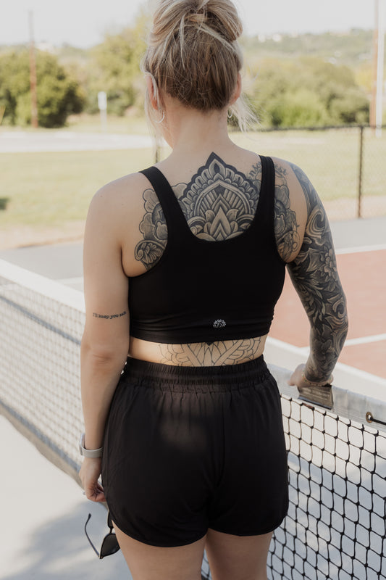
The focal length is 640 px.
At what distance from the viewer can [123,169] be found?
88.7 ft

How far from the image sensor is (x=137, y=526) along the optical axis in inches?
67.7

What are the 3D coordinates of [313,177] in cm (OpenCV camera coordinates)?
(449, -418, 2400)

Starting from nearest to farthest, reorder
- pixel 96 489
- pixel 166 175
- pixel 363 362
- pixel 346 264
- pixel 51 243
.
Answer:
1. pixel 166 175
2. pixel 96 489
3. pixel 363 362
4. pixel 346 264
5. pixel 51 243

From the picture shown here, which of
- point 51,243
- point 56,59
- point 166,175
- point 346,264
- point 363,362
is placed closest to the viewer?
point 166,175

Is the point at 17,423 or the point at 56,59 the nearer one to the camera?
the point at 17,423

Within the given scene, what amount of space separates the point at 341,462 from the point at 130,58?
76199mm

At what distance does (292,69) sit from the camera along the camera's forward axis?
6994 cm

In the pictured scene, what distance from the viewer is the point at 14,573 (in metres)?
3.20

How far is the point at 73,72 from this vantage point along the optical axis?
7256 centimetres

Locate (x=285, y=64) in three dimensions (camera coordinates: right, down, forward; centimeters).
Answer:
(1059, -2568, 7338)

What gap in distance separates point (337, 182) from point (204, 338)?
22309mm

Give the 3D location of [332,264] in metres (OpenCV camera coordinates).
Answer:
(0.41, -0.07, 1.90)

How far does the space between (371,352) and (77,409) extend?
11.4ft

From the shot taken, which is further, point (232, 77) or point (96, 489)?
point (96, 489)

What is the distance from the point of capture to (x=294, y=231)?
1.73 meters

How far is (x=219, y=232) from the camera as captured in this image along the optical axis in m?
1.61

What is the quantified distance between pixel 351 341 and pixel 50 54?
68610 millimetres

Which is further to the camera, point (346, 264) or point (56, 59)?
point (56, 59)

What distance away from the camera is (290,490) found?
12.1ft

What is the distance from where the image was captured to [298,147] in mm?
32594

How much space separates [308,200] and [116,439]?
2.78ft

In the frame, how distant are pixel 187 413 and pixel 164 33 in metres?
0.97
